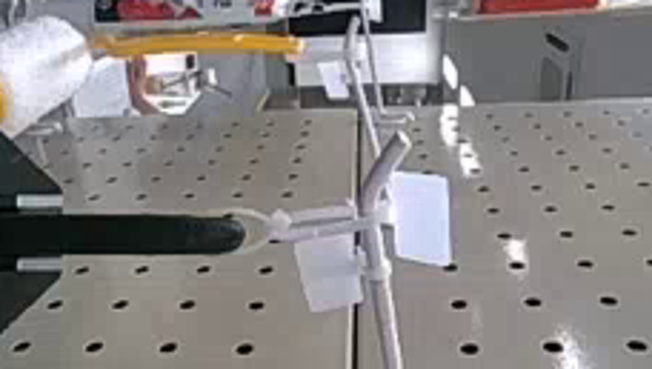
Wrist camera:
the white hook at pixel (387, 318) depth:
0.15 meters
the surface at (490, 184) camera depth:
0.36 meters
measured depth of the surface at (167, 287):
0.27 meters
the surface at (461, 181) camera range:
0.37 meters
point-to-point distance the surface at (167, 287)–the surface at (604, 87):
3.50 meters
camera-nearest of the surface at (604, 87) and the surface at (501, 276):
The surface at (501, 276)
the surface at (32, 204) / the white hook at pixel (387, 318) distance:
0.09 meters
